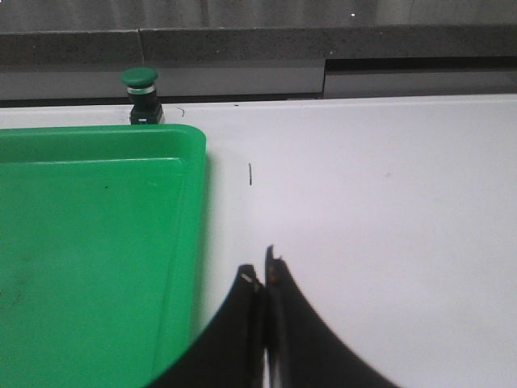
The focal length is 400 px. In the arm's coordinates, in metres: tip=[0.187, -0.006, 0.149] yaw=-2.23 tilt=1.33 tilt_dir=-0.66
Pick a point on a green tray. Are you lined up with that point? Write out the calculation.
Green tray: at (101, 201)
Spot straight below the gripper: below the image
Offset right in the image ≈ -0.146 m
Offset up in the image ≈ 0.206 m
Image right, in the arm's axes = (cos(yaw), sin(yaw)) = (cos(-2.23), sin(-2.23)) = (-0.612, -0.790)
Image up, in the arm's axes = (-sin(yaw), cos(yaw)) = (0.790, -0.612)
Move = offset right * image right + offset up * image up = -0.146 * (-0.612, -0.790) + 0.206 * (0.790, -0.612) = (0.252, -0.011) m
New position = tip + move = (0.187, -0.006) + (0.252, -0.011) = (0.439, -0.017) m
Length of the move = sqrt(0.252^2 + (-0.011)^2) = 0.252 m
Lined up (within 0.02 m)? 0.252 >= 0.02, so no
